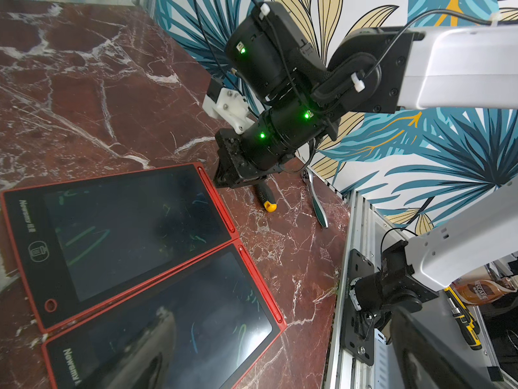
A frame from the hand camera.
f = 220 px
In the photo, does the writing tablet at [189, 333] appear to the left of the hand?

Yes

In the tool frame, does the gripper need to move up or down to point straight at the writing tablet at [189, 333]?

Down

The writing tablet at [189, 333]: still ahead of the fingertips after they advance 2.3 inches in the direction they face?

Yes

